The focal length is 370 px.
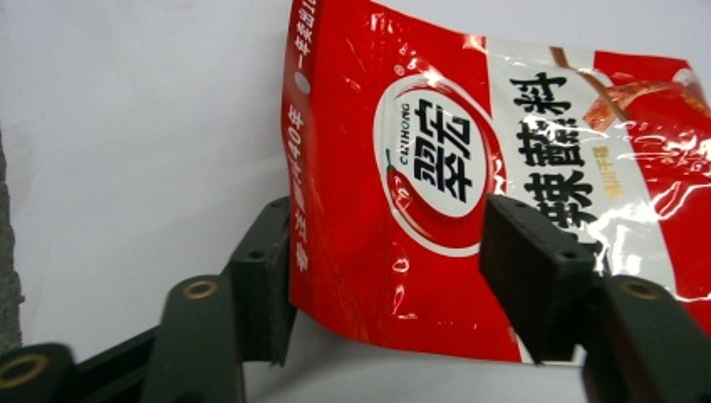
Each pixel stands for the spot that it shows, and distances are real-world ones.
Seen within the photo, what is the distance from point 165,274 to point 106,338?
0.96 inches

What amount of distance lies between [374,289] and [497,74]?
0.419ft

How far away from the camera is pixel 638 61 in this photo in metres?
0.190

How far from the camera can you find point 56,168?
0.134m

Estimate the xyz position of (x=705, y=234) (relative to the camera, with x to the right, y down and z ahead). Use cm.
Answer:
(13.9, 1.3, 14.4)

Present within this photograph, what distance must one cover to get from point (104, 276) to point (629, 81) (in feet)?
0.793

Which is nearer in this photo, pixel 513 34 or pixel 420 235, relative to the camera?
pixel 420 235

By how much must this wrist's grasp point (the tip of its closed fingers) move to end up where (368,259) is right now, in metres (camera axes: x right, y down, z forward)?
(-0.005, 0.013, 0.017)

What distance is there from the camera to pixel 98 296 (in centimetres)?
11.6

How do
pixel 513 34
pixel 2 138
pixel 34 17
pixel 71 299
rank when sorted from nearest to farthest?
pixel 71 299, pixel 2 138, pixel 34 17, pixel 513 34

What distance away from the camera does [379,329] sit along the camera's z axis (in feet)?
0.404

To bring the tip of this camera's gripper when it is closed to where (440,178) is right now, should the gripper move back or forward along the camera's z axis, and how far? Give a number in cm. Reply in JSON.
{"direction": "forward", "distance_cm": 3.8}

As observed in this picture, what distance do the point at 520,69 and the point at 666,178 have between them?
8.2cm

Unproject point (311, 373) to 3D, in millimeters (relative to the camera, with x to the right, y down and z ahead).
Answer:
(-14, 55, 116)

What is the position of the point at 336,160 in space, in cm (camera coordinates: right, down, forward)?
(-0.8, -1.6, 14.1)

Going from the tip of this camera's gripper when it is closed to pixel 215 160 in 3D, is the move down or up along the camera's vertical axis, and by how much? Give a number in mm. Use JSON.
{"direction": "up", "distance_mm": 24}

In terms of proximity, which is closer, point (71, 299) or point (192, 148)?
point (71, 299)

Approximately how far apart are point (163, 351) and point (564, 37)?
258mm

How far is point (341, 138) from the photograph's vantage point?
0.145m

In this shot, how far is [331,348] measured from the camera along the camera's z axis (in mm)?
120

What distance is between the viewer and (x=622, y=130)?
16.5cm

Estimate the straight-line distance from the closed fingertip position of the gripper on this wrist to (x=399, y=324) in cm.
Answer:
3.7

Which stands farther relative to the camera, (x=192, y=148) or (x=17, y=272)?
(x=192, y=148)

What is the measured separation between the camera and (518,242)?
8.1 centimetres

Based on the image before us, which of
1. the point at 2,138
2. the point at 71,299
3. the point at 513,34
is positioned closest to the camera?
the point at 71,299

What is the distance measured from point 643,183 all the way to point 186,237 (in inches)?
7.32

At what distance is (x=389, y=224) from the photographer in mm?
139
